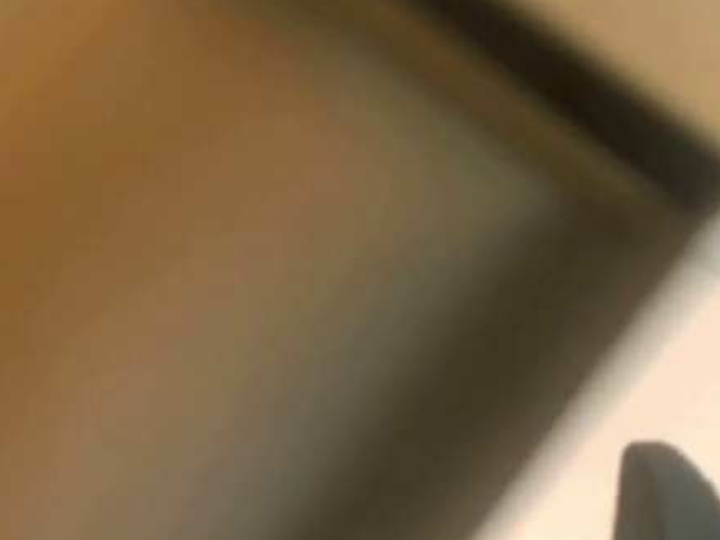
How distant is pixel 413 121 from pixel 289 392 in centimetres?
14.8

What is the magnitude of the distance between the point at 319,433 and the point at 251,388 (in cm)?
4.0

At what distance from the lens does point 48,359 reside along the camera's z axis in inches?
18.33

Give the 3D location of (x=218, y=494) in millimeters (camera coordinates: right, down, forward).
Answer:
(-68, 109, 476)

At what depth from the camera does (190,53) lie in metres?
0.49

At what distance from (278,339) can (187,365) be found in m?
0.05

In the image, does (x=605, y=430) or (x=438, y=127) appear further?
(x=605, y=430)

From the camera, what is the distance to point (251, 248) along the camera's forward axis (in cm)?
49.1

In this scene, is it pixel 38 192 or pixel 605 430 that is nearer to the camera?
pixel 38 192

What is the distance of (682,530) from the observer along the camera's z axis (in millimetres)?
88

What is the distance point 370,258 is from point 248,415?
98mm

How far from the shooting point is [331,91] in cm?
50.1

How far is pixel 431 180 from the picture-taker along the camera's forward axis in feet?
1.63

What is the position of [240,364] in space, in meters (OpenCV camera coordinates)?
(-0.059, 0.046, 0.486)

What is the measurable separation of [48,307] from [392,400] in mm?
169

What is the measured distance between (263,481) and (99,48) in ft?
0.73

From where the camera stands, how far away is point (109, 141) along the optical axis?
18.94 inches

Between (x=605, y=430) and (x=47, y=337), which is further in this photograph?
(x=605, y=430)

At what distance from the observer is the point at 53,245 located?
1.546ft

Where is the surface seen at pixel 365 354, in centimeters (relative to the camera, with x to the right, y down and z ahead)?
(0.3, 4.2, 49.5)

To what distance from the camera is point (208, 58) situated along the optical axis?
0.49m
